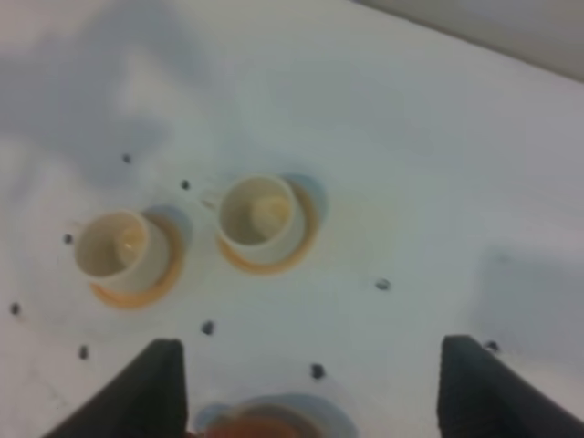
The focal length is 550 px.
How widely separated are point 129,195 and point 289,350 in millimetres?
179

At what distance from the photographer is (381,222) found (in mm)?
385

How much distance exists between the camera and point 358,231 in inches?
15.19

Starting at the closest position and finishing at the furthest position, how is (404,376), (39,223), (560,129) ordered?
1. (404,376)
2. (560,129)
3. (39,223)

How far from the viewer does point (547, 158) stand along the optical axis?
14.78 inches

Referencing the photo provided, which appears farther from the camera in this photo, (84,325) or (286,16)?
(286,16)

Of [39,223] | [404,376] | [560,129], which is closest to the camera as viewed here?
[404,376]

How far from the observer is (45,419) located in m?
0.384

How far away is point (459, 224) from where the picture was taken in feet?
1.222

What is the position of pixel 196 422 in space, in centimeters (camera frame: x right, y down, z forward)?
(-6.3, 13.1, 36.2)

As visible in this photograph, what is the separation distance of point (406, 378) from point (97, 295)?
226 mm

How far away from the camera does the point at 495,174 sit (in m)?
0.379

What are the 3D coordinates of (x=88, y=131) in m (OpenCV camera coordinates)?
(-0.173, -0.073, 0.469)

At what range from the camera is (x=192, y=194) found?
1.395 feet

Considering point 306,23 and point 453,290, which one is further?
point 306,23

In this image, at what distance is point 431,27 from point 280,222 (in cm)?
20.2

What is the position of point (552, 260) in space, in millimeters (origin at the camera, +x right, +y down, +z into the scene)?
(161, 26, 352)

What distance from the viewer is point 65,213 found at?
1.456 ft

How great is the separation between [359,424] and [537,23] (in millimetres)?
308

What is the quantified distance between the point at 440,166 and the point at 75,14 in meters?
0.368

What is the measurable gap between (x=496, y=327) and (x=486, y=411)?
0.882 ft

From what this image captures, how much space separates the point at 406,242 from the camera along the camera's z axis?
1.233ft

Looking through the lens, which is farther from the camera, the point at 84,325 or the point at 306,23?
the point at 306,23
